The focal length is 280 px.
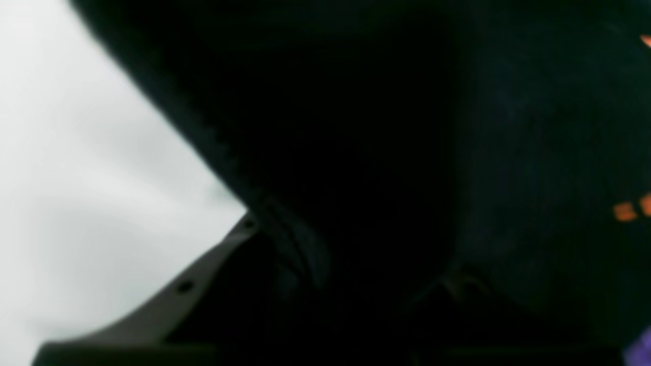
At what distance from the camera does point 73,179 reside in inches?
6.06

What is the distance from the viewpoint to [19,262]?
0.555ft

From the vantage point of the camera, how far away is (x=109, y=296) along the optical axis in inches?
6.96

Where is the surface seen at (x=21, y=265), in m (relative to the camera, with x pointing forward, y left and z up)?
(0.170, 0.196, -0.050)

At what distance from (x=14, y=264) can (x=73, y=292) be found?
0.127 feet

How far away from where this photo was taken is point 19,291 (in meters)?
0.175

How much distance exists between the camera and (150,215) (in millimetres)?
161

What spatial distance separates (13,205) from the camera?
0.159 m

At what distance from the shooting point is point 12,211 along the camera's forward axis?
0.524 ft

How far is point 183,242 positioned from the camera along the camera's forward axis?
0.166 m

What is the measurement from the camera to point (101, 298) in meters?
0.177

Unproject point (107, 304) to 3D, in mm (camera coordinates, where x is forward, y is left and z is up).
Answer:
(179, 147, -78)

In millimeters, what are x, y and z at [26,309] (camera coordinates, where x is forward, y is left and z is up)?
(179, 203, -83)
